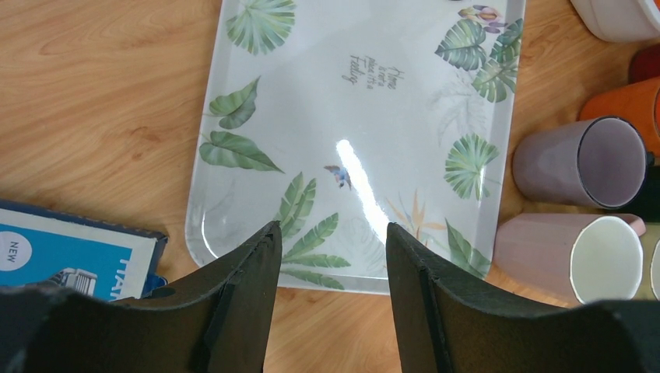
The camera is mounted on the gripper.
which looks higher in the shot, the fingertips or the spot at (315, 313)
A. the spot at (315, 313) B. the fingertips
B
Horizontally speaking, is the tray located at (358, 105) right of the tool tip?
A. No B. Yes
B
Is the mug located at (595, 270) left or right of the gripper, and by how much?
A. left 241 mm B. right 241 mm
B
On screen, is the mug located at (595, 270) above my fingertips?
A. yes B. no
B
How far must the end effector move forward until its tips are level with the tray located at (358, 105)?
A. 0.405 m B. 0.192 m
B
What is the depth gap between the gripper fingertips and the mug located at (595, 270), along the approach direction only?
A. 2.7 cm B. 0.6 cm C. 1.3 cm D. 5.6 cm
D
